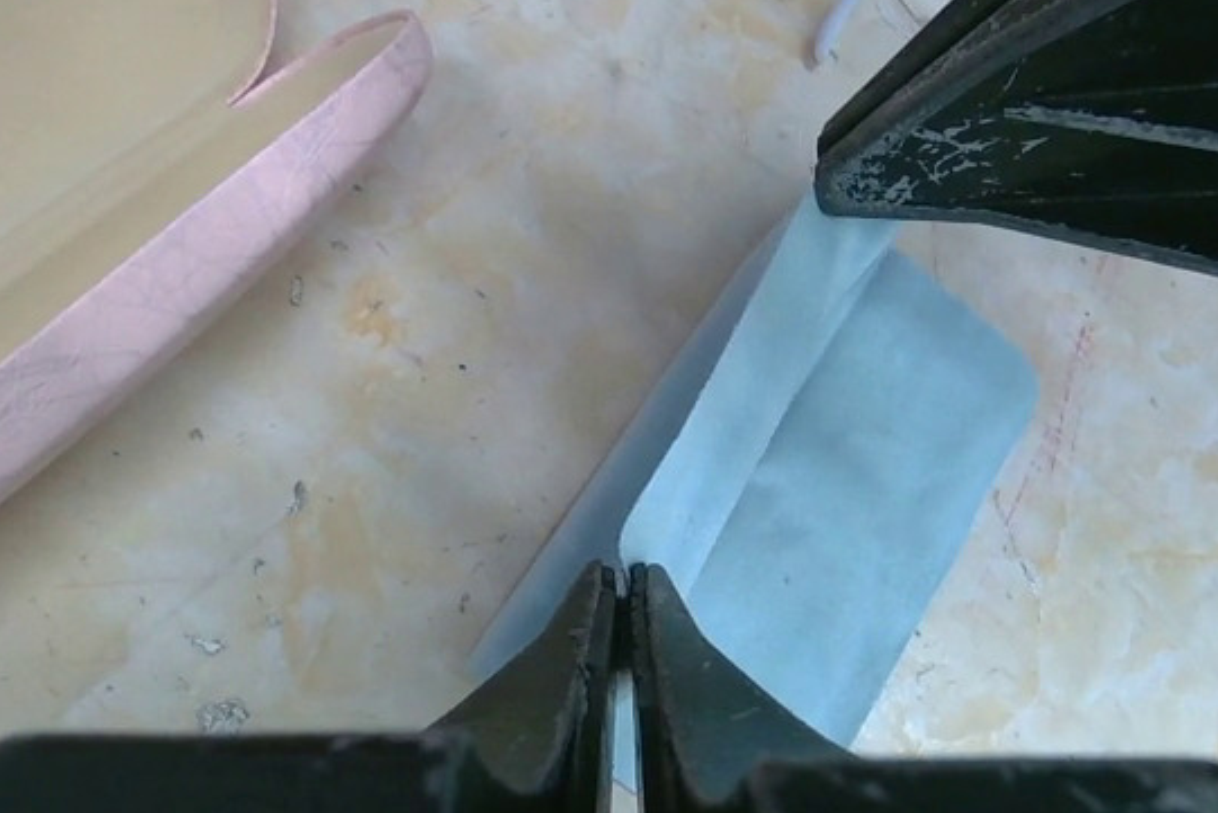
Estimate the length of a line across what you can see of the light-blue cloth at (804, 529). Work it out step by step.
Real size: about 7.5 cm
Opposite edges: (640, 416), (924, 612)
Apparent size = sqrt((924 - 640)^2 + (612 - 416)^2) = 345 px
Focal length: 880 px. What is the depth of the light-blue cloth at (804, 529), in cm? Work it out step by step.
Depth = focal length * real size / apparent size = 880 * 7.5 / 345 = 19.1 cm
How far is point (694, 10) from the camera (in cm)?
21.3
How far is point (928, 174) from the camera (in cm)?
14.5
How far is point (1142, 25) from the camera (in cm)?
11.4
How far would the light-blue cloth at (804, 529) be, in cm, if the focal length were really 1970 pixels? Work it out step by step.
Depth = focal length * real size / apparent size = 1970 * 7.5 / 345 = 42.8 cm
